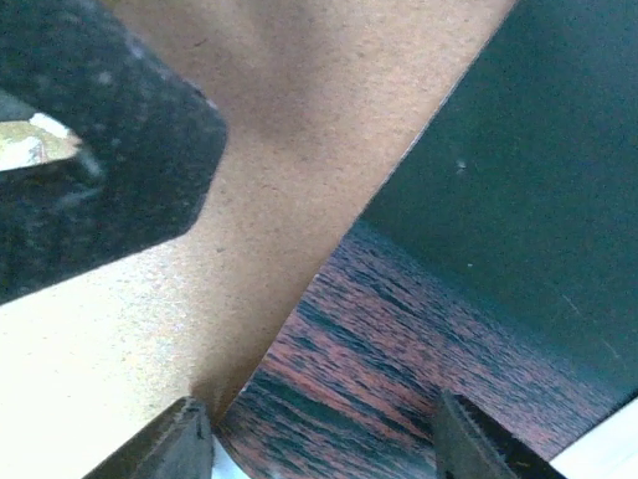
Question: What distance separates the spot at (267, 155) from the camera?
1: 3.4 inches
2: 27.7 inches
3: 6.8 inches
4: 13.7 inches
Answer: 1

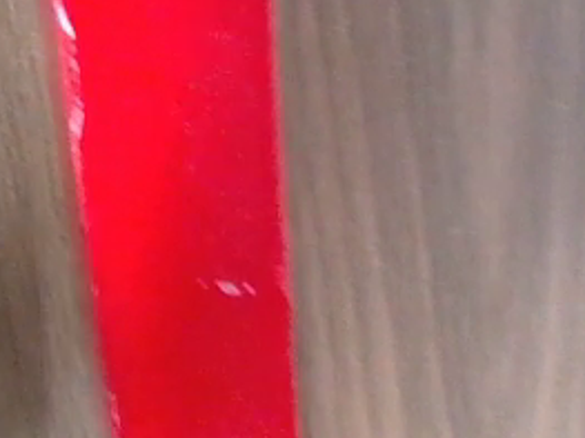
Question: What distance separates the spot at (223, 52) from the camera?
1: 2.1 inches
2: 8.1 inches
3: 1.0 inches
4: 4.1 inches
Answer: 4

